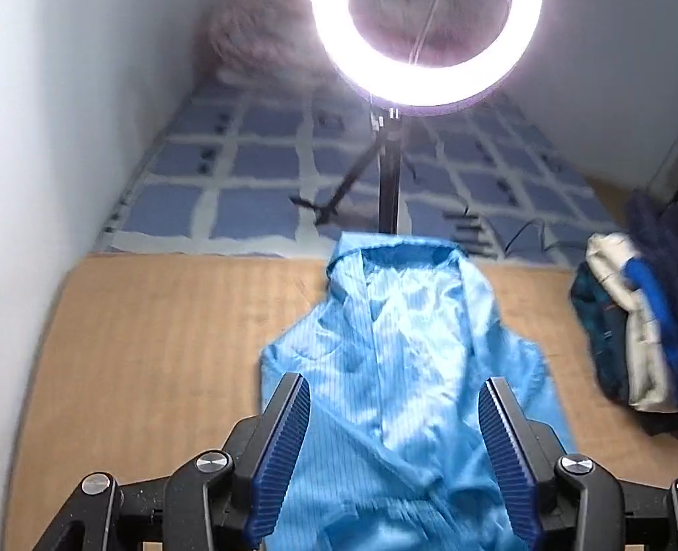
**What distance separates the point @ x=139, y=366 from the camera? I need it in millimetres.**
Around 395 mm.

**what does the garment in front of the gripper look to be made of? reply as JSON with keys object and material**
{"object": "blue garment", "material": "shiny satin-like fabric"}

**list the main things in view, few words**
gripper jaws, blue striped garment, ring light on stand, pile of clothes, checked blue bedding, tan surface

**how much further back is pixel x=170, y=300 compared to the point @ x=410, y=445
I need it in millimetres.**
Around 91 mm.

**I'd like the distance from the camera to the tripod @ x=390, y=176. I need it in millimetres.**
Around 523 mm.

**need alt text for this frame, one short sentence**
A two-jawed gripper reaches toward a shiny blue garment lying on a tan surface, with a lit ring light behind it.

